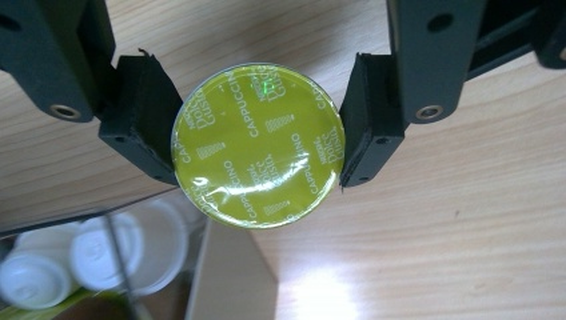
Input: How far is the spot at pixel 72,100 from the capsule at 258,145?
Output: About 1.8 inches apart.
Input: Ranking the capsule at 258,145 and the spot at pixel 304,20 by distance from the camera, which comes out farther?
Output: The spot at pixel 304,20 is deeper.
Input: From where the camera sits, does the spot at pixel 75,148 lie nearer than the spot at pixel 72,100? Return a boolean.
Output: false
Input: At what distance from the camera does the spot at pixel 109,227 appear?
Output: Estimated at 5.2 inches.
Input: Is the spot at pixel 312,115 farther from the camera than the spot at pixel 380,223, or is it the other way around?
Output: The spot at pixel 380,223, by depth.
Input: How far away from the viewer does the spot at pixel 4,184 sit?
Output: 8.6 inches or so.
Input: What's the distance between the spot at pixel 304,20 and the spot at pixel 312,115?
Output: That's roughly 3.0 inches.
